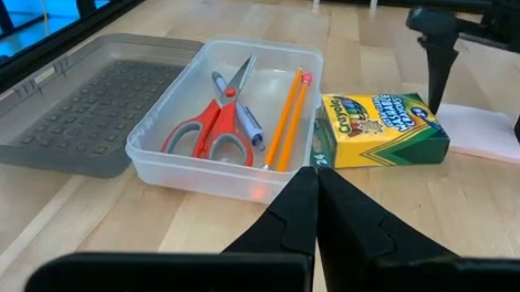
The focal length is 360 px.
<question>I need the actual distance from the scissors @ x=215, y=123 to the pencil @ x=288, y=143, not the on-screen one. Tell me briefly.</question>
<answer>Best guess: 6.9 centimetres.</answer>
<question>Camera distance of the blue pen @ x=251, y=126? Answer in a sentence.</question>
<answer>Its depth is about 31.5 centimetres.</answer>
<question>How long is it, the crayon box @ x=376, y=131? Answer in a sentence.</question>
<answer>I'd put the crayon box @ x=376, y=131 at 11.1 centimetres.</answer>
